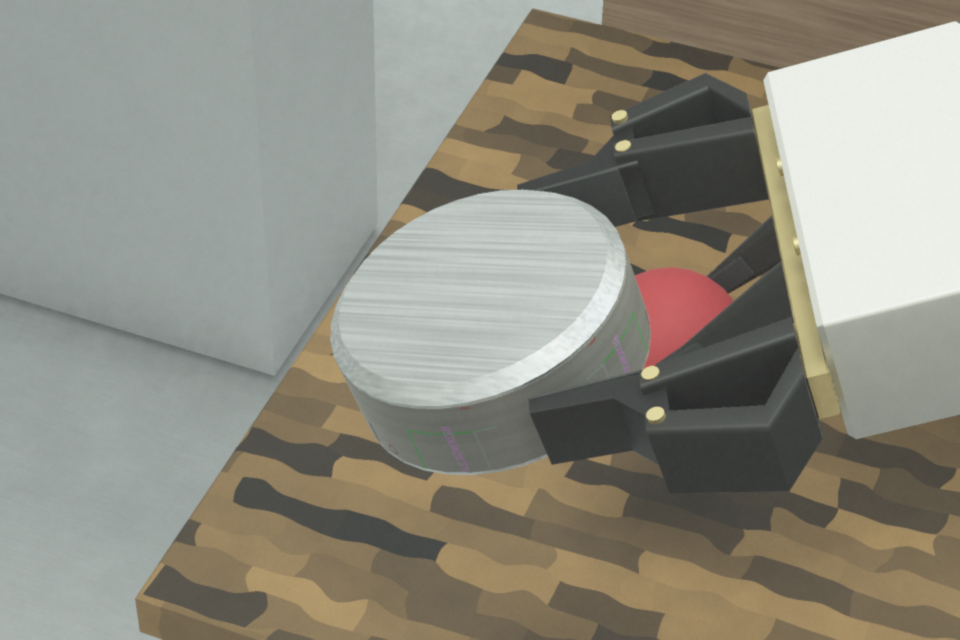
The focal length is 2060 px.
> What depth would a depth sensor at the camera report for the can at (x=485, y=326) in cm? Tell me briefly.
I'd estimate 54.7 cm.
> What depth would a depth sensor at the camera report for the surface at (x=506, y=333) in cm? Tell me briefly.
I'd estimate 54.2 cm.
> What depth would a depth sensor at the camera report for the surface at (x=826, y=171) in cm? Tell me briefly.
I'd estimate 54.4 cm.
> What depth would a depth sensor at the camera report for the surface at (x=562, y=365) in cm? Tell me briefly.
I'd estimate 53.4 cm.
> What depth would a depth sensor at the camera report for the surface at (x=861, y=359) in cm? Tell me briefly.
I'd estimate 51.0 cm.
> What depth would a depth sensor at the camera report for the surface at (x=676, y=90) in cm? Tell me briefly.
I'd estimate 60.6 cm.
